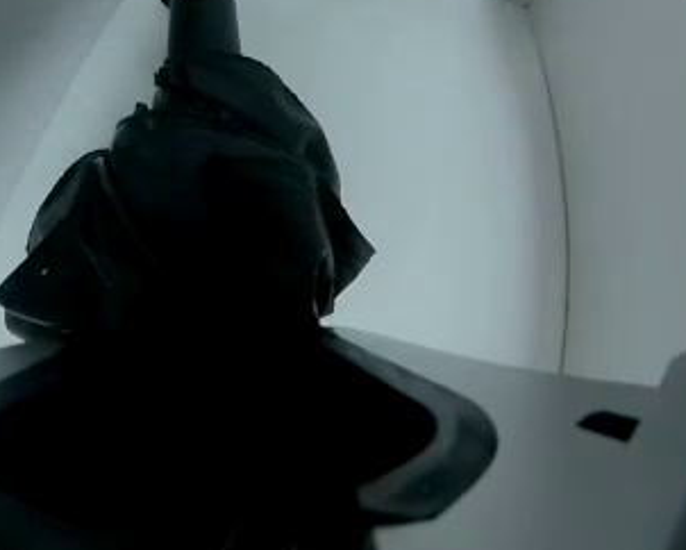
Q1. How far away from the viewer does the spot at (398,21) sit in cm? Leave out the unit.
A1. 19.4

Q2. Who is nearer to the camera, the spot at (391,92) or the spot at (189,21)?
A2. spot at (189,21)

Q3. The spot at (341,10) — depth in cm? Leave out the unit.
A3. 17.8

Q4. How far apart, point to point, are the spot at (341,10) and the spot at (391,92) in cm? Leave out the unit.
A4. 6.3

